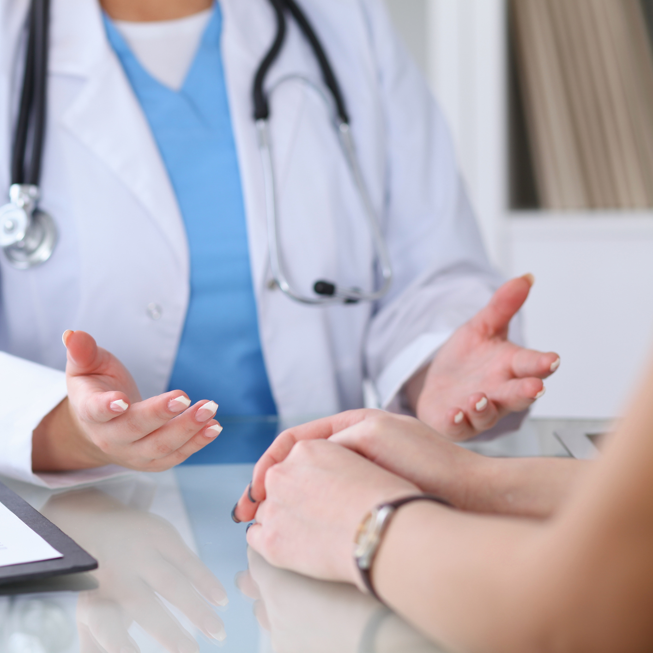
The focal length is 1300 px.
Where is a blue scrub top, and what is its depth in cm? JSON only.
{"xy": [210, 230], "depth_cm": 118.8}
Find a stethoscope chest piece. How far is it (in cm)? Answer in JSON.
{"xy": [23, 229], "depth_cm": 110.1}
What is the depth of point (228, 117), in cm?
122.9
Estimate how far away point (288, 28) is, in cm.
130.0
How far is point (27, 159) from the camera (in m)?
1.169
